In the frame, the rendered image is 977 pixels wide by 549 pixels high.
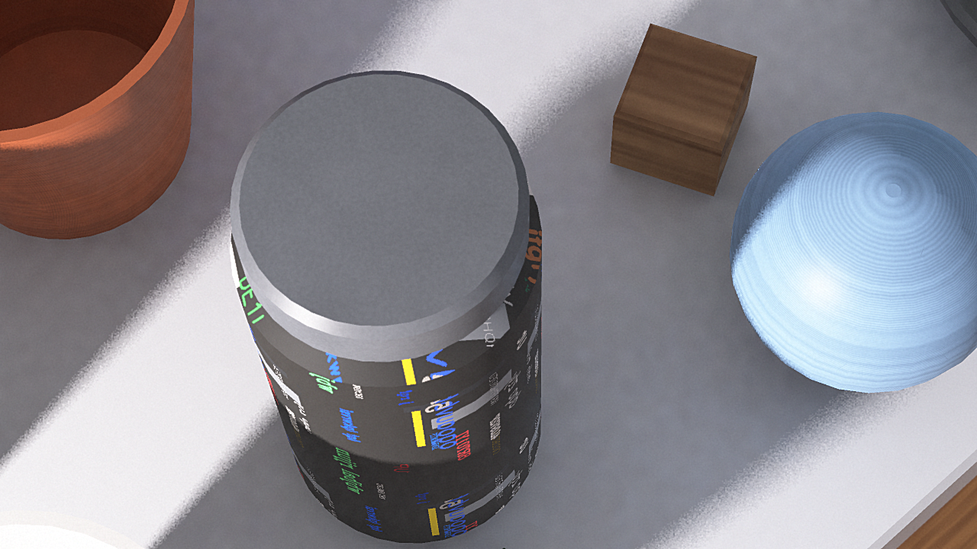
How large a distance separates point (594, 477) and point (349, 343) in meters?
0.138

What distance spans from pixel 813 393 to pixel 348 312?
17.2cm

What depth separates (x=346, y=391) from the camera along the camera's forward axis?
39.3 centimetres

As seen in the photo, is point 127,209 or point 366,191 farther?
point 127,209

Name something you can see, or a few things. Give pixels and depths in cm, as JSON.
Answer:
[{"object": "jar", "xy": [394, 300], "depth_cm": 37.4}]

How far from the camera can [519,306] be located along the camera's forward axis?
1.291 ft

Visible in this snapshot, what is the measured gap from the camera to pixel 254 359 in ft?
1.681

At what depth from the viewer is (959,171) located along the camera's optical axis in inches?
18.14

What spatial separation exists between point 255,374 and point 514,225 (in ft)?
0.492

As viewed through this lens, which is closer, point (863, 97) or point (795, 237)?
point (795, 237)

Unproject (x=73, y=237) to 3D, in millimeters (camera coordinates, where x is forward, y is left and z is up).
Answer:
(526, 107, 10)

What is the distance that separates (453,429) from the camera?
0.418 m

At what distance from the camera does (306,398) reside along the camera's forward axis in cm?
40.9

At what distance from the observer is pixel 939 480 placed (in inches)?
19.52

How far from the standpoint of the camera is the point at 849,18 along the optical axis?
54.8 cm

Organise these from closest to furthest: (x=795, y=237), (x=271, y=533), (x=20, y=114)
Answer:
(x=795, y=237) → (x=271, y=533) → (x=20, y=114)

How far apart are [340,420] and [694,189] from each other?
152 millimetres

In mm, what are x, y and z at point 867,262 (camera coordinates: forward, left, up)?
(451, -84, 3)
